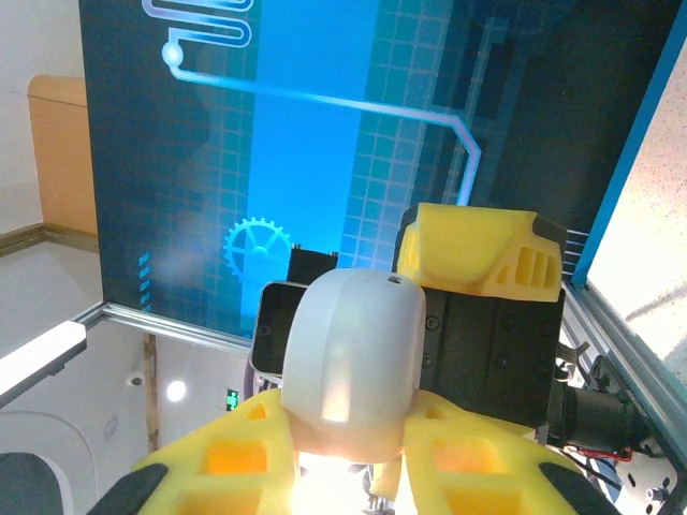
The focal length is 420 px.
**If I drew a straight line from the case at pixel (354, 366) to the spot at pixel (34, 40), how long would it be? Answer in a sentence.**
The actual distance between the case at pixel (354, 366) and the spot at pixel (34, 40) is close to 95 inches.

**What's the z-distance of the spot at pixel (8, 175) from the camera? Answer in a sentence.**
Measured from the camera, the spot at pixel (8, 175) is 75 inches away.

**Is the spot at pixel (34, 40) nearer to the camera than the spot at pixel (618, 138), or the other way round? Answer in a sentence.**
Of the spot at pixel (618, 138) and the spot at pixel (34, 40), the lower depth value goes to the spot at pixel (618, 138).

